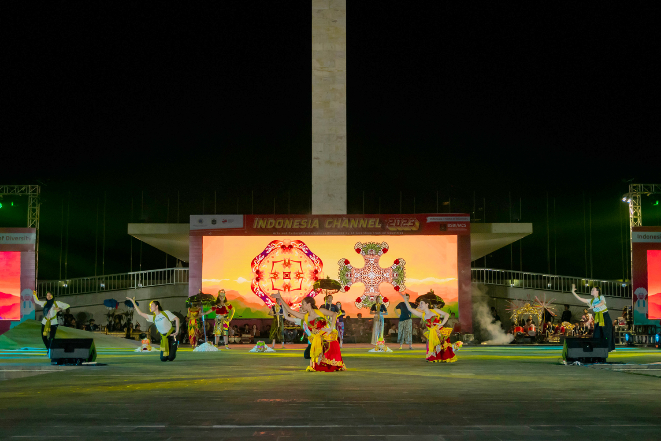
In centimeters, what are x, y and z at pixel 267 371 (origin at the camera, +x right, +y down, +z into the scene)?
(-106, 256, 1122)

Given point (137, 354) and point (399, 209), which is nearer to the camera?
point (137, 354)

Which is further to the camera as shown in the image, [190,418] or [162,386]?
[162,386]

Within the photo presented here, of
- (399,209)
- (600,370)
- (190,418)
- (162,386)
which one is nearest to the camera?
(190,418)

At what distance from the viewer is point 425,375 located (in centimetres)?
1043

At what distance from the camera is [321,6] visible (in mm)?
28734

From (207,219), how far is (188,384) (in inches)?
607

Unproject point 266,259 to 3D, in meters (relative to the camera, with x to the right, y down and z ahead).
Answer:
(-2.34, 1.41, 24.19)

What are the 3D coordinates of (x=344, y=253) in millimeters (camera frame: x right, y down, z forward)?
(509, 1203, 24312)

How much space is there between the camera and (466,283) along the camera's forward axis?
78.6 ft

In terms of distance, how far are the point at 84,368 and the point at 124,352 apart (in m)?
5.69

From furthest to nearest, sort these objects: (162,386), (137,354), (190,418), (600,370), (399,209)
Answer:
(399,209) > (137,354) > (600,370) > (162,386) > (190,418)

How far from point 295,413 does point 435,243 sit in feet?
59.8

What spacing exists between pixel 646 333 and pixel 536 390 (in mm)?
16809

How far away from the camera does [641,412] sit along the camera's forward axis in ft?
21.9

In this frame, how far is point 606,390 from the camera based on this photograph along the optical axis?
846 centimetres

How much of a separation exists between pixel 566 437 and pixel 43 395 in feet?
19.8

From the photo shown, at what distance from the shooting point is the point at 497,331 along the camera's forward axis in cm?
2519

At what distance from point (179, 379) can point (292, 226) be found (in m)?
14.5

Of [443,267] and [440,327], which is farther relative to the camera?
[443,267]

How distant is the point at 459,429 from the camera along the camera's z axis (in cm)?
582

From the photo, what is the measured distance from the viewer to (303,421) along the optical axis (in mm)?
6203

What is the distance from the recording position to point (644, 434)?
5.59 m
